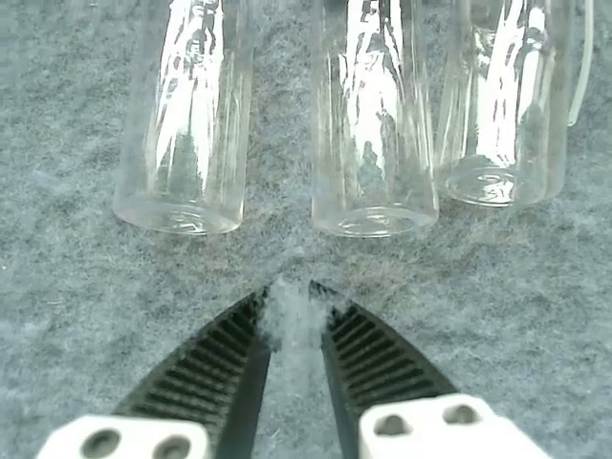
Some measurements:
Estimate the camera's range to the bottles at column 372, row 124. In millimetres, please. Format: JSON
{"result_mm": 140}

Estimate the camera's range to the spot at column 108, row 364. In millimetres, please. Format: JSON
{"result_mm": 157}

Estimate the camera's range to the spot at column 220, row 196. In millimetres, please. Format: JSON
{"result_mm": 140}

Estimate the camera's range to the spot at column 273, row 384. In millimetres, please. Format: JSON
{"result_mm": 151}

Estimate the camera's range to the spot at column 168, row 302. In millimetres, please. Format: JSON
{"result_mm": 161}

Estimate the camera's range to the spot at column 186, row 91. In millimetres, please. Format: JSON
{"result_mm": 144}

